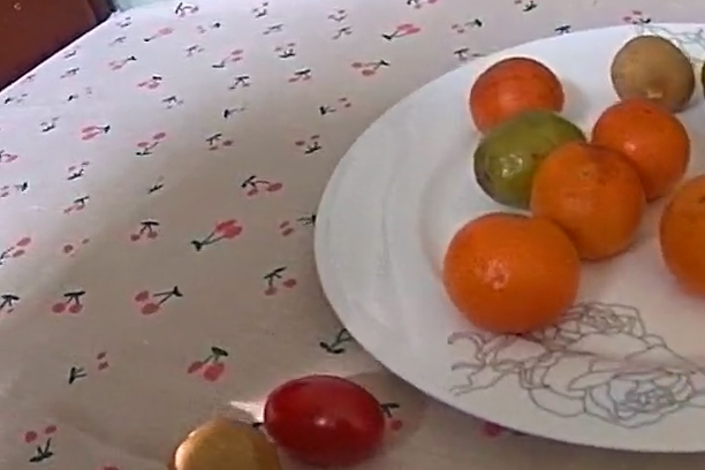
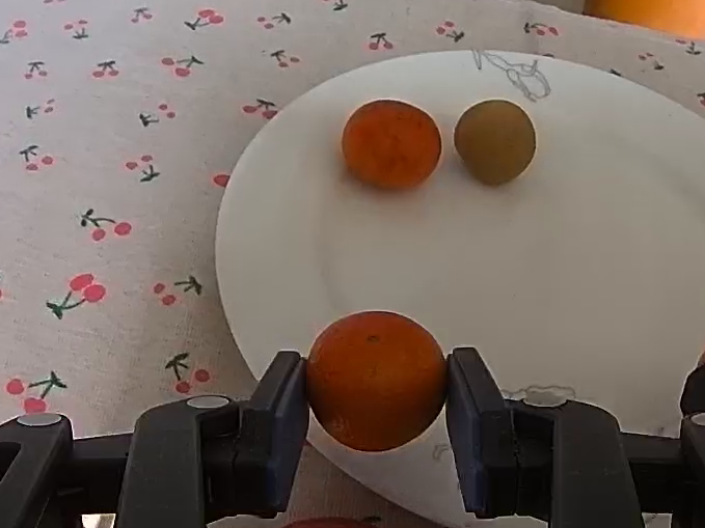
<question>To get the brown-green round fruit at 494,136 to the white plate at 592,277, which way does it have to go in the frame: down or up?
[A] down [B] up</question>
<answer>[A] down</answer>
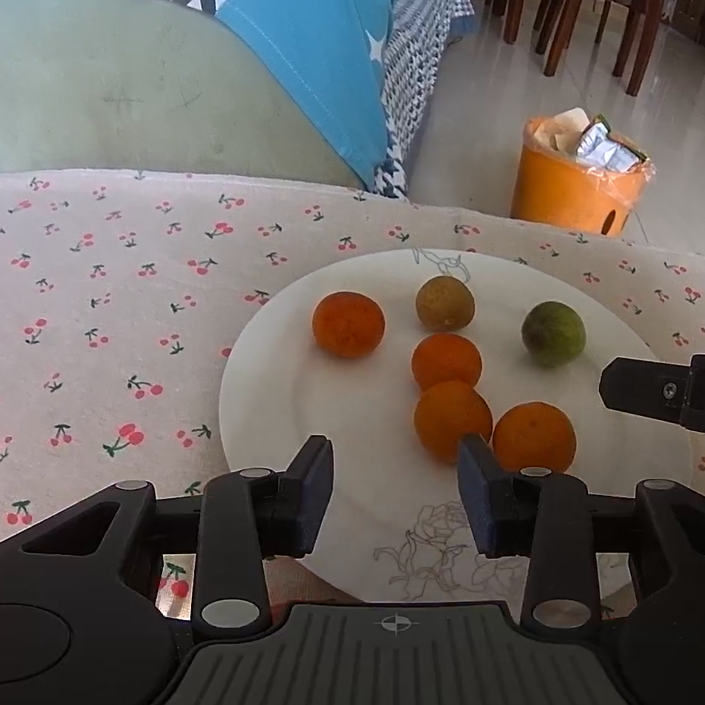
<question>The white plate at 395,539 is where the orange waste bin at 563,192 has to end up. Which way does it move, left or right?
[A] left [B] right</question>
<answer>[A] left</answer>
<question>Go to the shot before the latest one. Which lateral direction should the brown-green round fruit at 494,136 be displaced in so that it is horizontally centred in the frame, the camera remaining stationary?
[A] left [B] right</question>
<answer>[A] left</answer>
